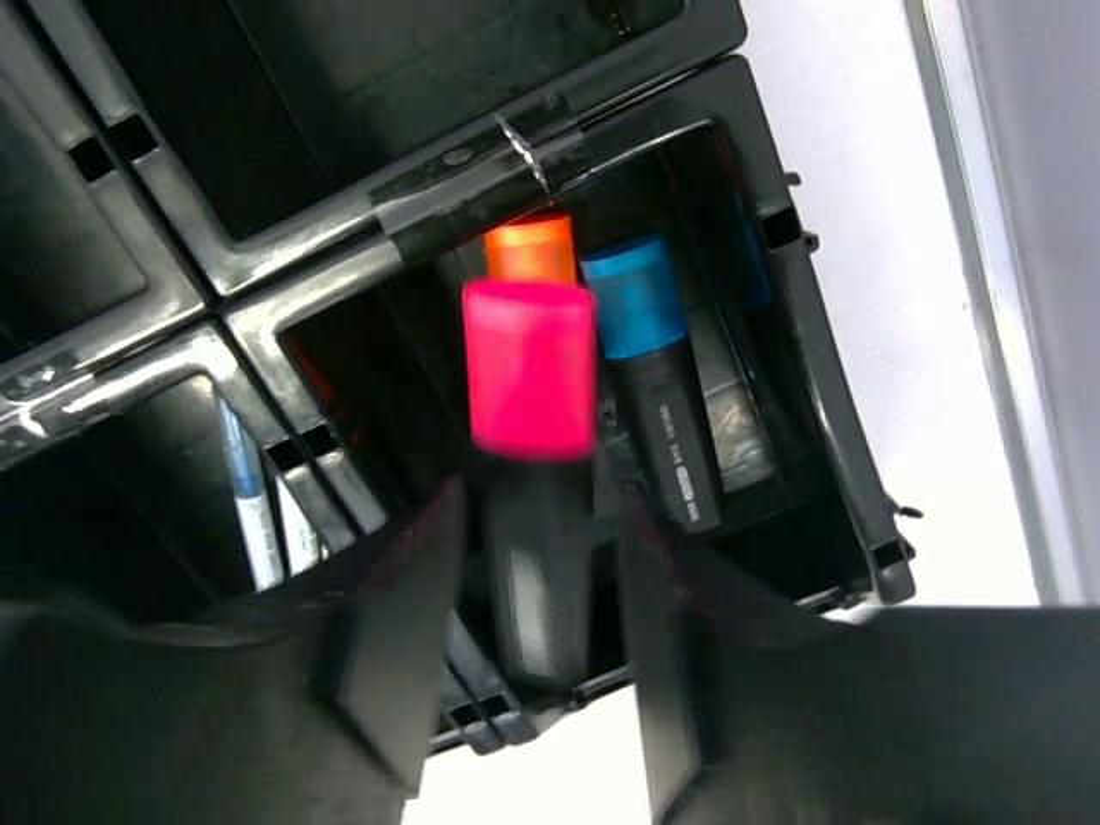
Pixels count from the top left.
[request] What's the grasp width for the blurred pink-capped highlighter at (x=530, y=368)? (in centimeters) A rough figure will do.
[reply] about 3 cm
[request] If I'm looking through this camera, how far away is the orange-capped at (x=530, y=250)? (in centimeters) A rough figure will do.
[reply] about 19 cm
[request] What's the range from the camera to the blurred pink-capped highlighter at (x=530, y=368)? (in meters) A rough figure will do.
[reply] about 0.16 m
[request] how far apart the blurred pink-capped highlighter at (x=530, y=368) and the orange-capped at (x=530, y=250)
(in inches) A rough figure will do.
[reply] about 2 in
